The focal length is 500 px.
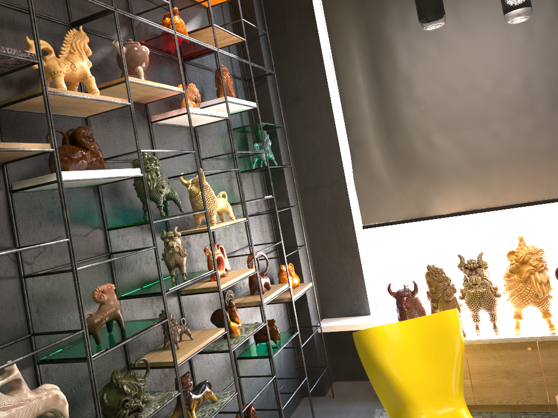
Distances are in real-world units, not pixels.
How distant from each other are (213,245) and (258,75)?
5.91 ft

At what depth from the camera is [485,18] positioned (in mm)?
3779

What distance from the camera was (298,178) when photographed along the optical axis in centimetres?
448

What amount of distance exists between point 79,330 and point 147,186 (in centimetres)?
82

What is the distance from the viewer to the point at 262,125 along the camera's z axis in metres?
3.88

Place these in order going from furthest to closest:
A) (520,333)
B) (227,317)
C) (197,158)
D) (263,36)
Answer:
(263,36), (520,333), (227,317), (197,158)

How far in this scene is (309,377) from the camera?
14.2 feet

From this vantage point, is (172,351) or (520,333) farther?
(520,333)

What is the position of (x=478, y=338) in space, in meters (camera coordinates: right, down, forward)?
(1.36, 0.87, 3.46)

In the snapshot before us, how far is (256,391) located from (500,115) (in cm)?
274

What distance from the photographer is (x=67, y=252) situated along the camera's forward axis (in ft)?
7.16

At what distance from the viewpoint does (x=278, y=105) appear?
4.33 m

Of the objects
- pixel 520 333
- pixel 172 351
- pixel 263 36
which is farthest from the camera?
pixel 263 36

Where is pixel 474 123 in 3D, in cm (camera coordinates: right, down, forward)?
(154, -67, 389)

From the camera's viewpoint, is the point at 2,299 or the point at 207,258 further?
the point at 207,258

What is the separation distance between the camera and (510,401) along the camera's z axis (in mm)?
3443

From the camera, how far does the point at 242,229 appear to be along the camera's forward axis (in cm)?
375

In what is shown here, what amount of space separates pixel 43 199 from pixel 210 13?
173 cm

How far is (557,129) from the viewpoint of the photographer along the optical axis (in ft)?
12.1

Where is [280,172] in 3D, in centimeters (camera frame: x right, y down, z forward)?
(1, -31, 422)

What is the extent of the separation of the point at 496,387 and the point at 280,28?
3.31 meters

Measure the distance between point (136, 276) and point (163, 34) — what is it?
1.48 metres

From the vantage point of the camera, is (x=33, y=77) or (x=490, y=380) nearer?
(x=33, y=77)
